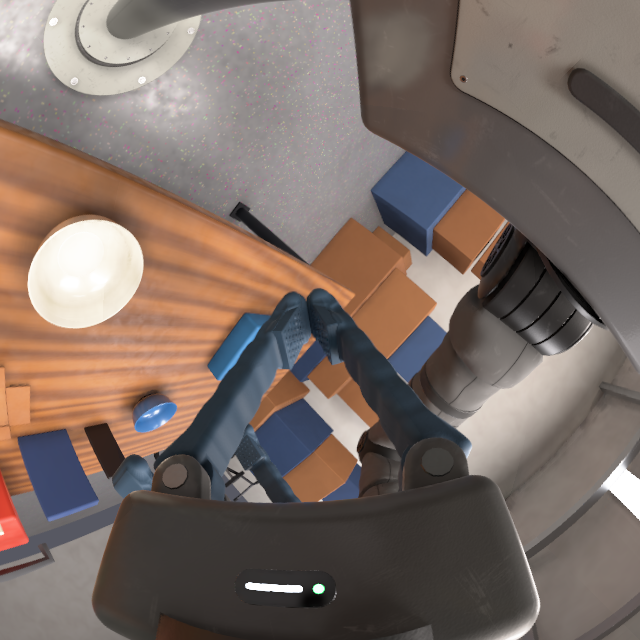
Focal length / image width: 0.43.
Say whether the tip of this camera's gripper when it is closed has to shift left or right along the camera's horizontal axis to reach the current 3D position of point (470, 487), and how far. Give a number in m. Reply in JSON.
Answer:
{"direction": "right", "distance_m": 0.040}

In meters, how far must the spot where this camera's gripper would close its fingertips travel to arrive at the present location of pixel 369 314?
2.235

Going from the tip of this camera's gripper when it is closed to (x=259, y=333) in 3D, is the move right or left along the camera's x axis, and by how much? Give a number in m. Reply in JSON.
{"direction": "left", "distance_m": 0.024}

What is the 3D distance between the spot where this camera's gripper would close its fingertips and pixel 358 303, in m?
2.216

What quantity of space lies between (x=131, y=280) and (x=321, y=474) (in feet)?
8.765

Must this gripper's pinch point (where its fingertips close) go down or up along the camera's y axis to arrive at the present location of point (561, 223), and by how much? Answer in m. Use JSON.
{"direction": "up", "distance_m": 0.042}

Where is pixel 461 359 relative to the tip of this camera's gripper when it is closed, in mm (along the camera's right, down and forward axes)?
(151, 46, 78)

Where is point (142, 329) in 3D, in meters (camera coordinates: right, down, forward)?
(-0.325, 0.017, 0.433)

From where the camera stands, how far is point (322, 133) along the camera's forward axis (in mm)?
1403

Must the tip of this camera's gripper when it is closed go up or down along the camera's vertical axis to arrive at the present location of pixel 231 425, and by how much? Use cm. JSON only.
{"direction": "down", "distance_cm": 4.6}

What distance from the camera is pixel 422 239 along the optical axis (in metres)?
2.427

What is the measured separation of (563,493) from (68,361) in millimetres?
4158

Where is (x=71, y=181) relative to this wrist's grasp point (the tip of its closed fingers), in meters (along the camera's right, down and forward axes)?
(-0.260, -0.144, 0.007)

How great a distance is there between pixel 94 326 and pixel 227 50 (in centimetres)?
112.0

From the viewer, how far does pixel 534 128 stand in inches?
2.75

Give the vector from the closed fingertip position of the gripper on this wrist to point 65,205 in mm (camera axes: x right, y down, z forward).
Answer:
(-276, -122, 18)

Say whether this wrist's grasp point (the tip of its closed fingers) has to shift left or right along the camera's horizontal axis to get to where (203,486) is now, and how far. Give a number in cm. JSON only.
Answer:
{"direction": "left", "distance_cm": 2.7}

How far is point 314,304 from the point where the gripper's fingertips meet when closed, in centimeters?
2.1

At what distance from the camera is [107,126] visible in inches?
23.65

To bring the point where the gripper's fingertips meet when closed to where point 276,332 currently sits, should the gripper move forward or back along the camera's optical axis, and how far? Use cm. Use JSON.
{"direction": "back", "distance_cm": 4.0}
